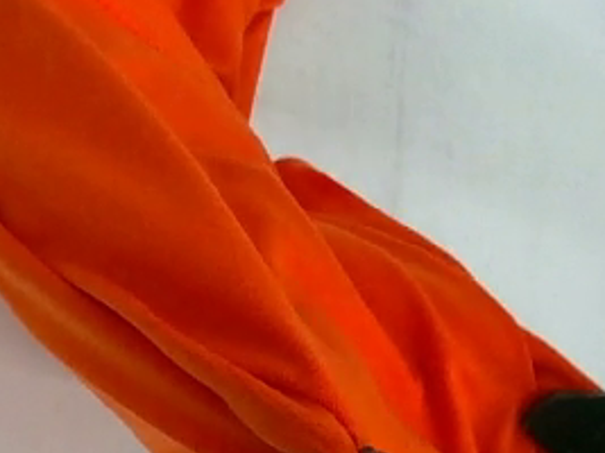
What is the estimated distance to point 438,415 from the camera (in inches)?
7.63

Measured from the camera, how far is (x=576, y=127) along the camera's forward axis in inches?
21.81

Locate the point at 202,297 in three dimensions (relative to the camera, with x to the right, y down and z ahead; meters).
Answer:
(-0.019, 0.013, 0.162)

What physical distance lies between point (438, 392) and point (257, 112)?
209 millimetres

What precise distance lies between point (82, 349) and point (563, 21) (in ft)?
1.488

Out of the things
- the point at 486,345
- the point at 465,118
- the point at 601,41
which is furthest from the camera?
the point at 601,41

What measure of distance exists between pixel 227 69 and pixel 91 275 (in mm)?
184

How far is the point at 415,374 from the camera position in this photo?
19.5 cm

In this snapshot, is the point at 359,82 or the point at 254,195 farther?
the point at 359,82

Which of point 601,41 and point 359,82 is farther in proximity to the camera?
point 601,41

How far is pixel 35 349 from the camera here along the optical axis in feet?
0.984

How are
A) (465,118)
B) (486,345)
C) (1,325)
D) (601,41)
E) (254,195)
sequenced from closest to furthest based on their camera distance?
1. (254,195)
2. (486,345)
3. (1,325)
4. (465,118)
5. (601,41)

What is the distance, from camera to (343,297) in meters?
0.183

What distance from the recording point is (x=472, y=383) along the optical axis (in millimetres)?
206

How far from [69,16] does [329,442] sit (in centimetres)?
10.5

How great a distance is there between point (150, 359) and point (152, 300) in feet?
0.037

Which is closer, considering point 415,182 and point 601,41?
point 415,182

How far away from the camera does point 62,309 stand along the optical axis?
17.8 cm

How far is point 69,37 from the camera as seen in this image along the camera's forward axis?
0.187 m

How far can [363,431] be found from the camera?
15.6cm

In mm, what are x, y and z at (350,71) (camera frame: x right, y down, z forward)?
(20, -68, 423)

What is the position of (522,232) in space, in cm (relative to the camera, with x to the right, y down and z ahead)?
(12.1, 0.4, 50.1)

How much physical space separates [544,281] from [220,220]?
379 millimetres
